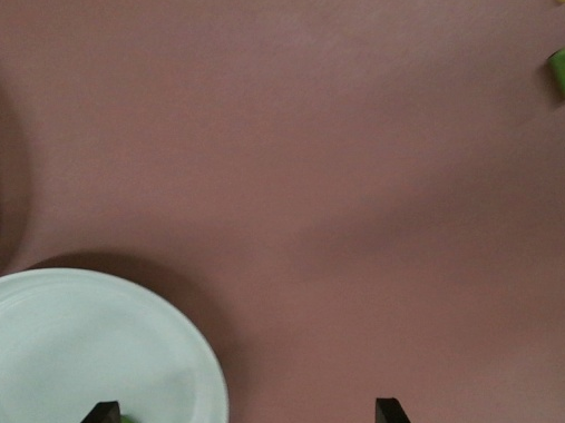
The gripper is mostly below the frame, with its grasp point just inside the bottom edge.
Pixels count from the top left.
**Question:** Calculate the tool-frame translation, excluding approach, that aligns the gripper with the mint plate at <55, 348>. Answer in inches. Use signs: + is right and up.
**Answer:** -5.4, -0.8

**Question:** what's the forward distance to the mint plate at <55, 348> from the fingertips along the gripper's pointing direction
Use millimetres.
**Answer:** 120

